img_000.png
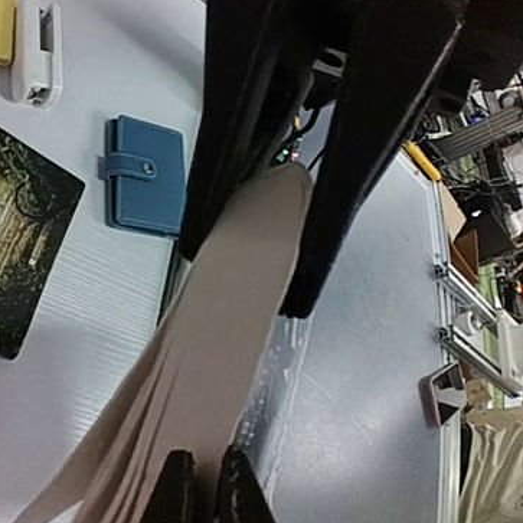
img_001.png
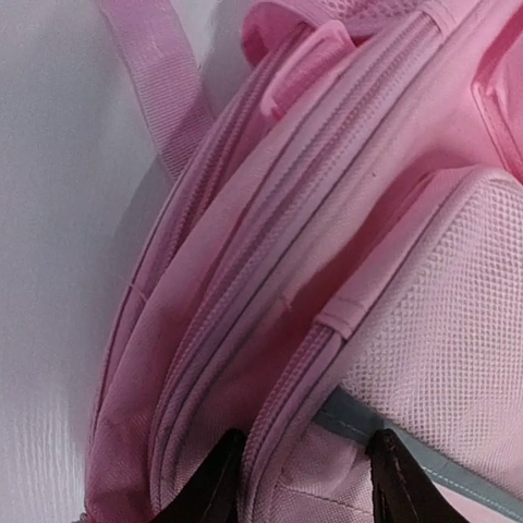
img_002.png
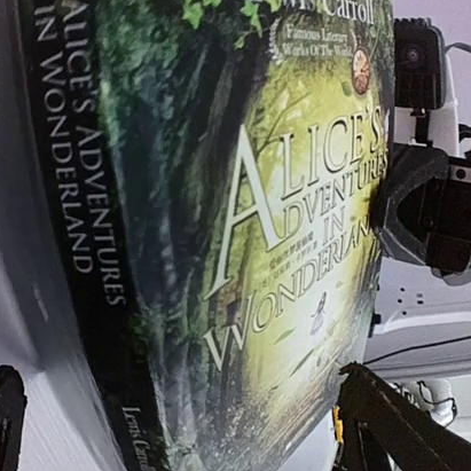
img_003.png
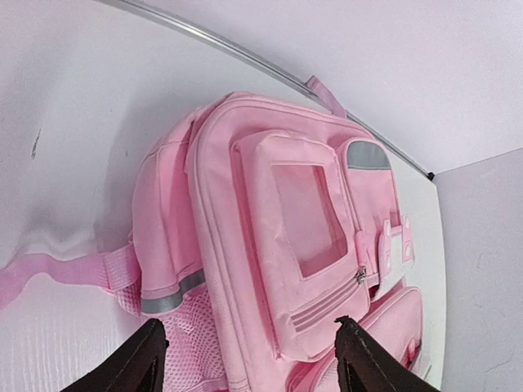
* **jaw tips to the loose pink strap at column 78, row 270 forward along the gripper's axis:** 2.9 inches
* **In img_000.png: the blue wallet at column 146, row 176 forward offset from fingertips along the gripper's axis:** 12.9 inches
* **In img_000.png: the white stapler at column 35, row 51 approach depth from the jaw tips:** 13.1 inches
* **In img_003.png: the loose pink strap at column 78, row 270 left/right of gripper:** left
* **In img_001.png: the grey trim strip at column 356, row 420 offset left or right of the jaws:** 0.4 inches to the right
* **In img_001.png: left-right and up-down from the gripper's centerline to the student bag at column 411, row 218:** 0.9 inches to the right, then 2.3 inches up
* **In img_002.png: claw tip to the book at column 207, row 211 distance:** 1.9 inches
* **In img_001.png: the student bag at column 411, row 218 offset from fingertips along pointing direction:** 0.8 inches
